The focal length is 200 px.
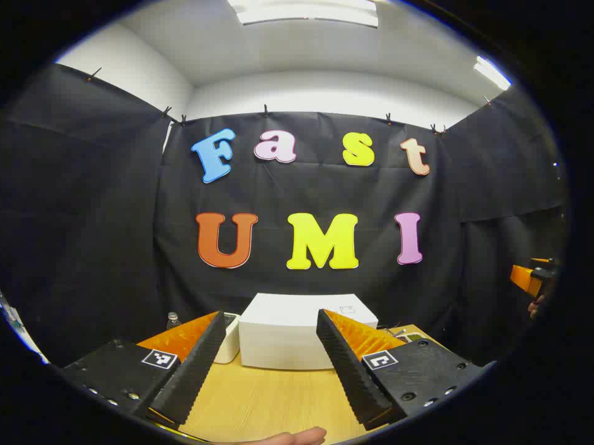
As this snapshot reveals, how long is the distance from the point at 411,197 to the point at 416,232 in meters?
0.223

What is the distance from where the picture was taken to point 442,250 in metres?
0.938

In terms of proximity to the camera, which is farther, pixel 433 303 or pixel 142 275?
pixel 433 303

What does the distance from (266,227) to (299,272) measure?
0.955ft

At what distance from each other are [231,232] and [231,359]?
2.138 feet

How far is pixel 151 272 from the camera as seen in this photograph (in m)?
0.804

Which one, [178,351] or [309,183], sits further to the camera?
[309,183]

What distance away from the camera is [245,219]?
94.0cm

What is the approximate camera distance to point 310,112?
3.481ft

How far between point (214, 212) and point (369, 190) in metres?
0.819

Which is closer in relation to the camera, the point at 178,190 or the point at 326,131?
the point at 178,190

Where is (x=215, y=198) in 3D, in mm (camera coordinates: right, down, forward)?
(-417, -142, 951)

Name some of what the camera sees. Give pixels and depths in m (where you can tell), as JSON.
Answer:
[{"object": "smaller white appliance", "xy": [229, 343], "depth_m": 0.481}, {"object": "small clear bottle", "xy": [173, 320]}, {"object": "white microwave oven", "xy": [291, 330], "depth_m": 0.460}]

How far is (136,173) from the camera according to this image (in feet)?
2.434

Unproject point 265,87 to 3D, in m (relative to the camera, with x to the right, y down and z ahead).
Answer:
(-0.289, -1.646, 1.629)

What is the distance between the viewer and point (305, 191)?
982 millimetres

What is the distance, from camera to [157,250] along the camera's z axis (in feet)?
2.832

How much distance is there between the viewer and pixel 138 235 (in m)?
0.756
